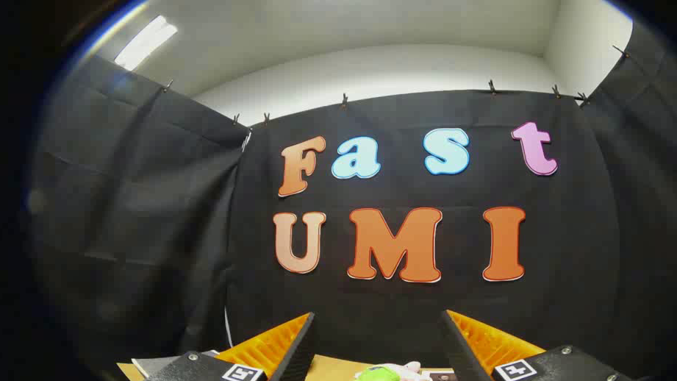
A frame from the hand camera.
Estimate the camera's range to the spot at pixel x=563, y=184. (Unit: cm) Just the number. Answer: 64.0
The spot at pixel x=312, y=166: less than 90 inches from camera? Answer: Yep.
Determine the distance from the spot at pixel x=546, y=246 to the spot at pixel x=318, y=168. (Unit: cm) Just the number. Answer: 109.1
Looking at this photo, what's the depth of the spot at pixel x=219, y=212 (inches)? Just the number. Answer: 50.1
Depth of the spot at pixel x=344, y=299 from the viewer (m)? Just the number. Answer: 0.886
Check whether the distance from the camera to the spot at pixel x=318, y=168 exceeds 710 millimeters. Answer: Yep.
